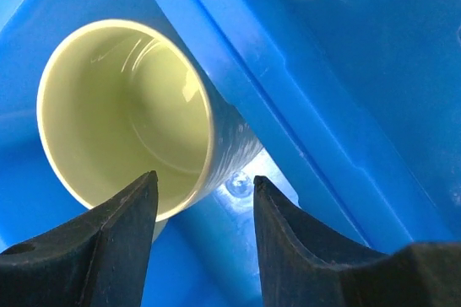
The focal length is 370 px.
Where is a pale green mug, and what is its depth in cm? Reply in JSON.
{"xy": [135, 114], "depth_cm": 24.0}
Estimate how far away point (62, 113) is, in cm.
18.2
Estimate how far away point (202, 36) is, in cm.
11.4
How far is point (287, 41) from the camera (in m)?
0.132
